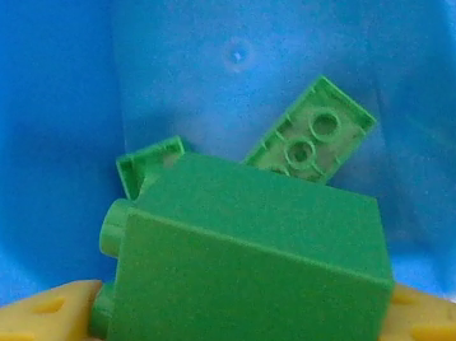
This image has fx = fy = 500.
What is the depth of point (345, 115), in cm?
21.5
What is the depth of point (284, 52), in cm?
24.4
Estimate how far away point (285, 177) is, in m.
0.091
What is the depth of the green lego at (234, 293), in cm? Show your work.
Physical size ≈ 3.7 cm
Endpoints: (119, 264), (378, 331)
Size in pixels = √((378 - 119)² + (331 - 264)²) = 268 px
Distance = focal length · physical size / size in pixels = 500 · 3.7 / 268 = 6.9 cm
